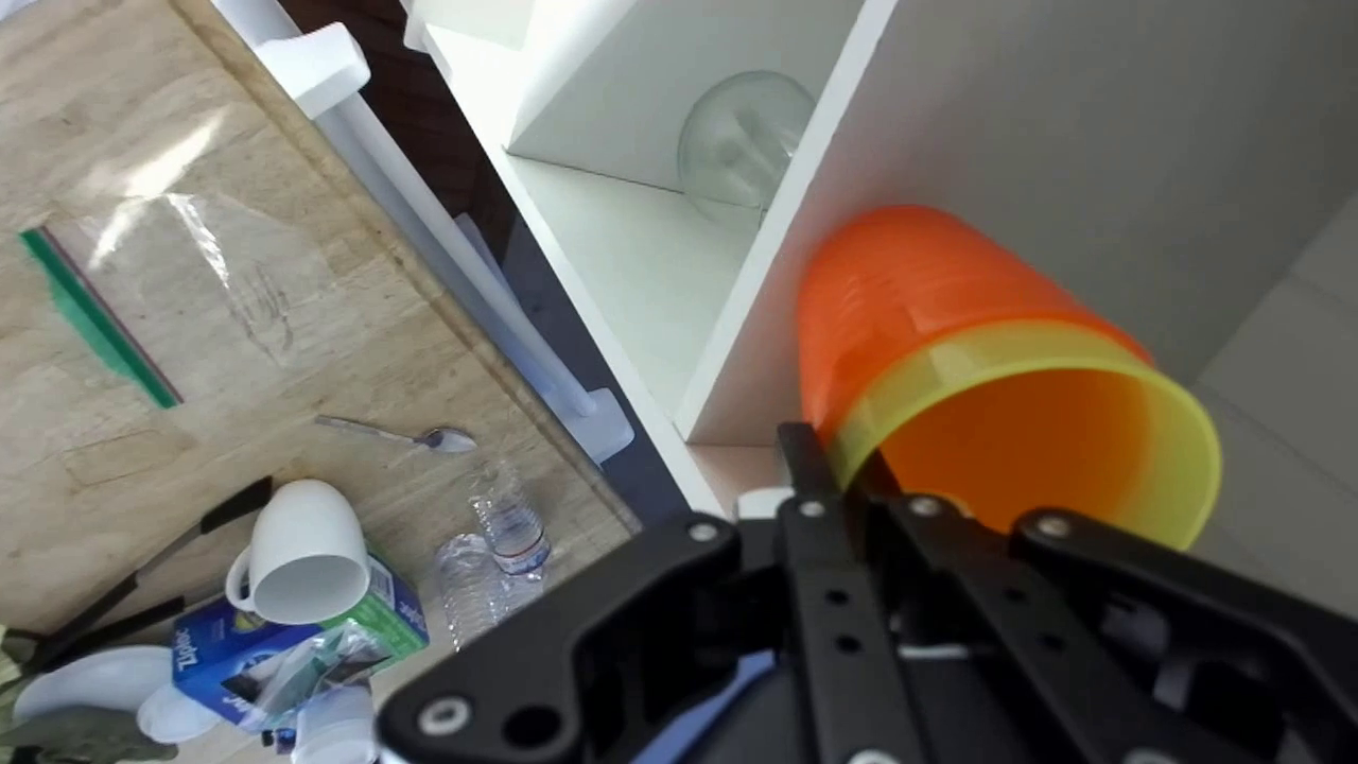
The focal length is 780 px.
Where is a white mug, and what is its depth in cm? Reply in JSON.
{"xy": [303, 558], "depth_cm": 68.9}
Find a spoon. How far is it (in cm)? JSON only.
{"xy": [446, 438], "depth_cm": 77.7}
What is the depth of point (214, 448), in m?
0.679
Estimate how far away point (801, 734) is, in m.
0.081
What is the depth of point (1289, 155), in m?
0.298
